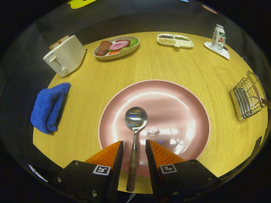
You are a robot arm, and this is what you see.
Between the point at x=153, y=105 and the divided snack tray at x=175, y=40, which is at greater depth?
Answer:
the divided snack tray at x=175, y=40
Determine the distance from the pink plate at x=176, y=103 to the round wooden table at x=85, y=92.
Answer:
24.8 cm
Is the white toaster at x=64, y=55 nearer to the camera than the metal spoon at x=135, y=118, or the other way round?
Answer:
the metal spoon
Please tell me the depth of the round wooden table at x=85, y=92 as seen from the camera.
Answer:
25.5 cm
